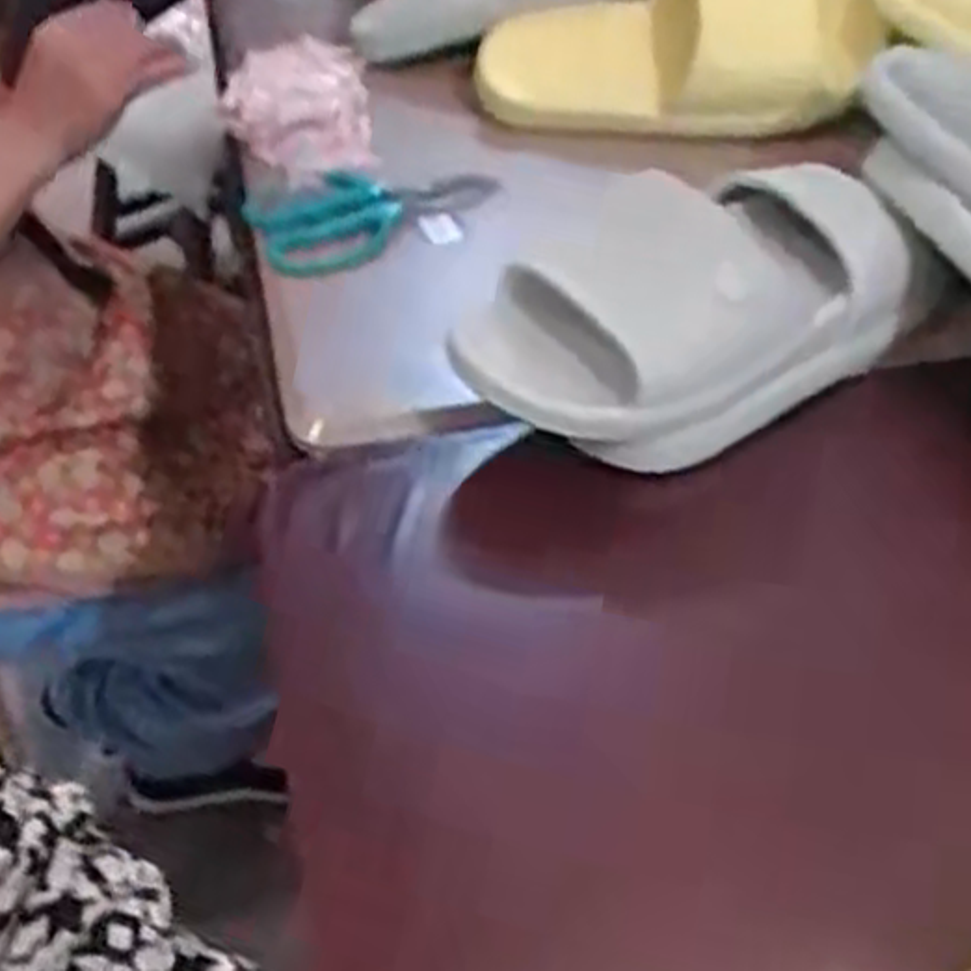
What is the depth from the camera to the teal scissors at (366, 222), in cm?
76.3
